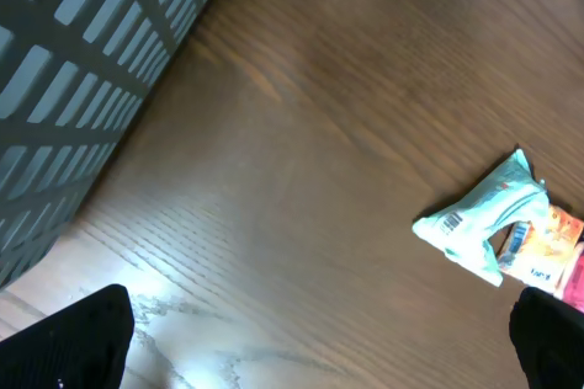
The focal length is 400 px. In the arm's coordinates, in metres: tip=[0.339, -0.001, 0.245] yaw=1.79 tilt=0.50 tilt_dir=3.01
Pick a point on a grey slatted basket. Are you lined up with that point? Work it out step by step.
Grey slatted basket: pixel (33, 99)
Spot straight below the gripper: (262, 209)
Error right in the image ≈ -0.095 m
Error up in the image ≈ 0.058 m
Image right, in the arm's axes = (cos(yaw), sin(yaw)) = (cos(1.79), sin(1.79)) = (-0.217, 0.976)
Image up, in the arm's axes = (-sin(yaw), cos(yaw)) = (-0.976, -0.217)
Move = error right × image right + error up × image up = -0.095 × (-0.217, 0.976) + 0.058 × (-0.976, -0.217) = (-0.036, -0.105) m
Target = tip + move = (0.339, -0.001) + (-0.036, -0.105) = (0.303, -0.106) m
Distance to move = √((-0.036)² + (-0.105)²) = 0.111 m
Lined up (within 0.02 m)? 0.111 ≥ 0.02, so no
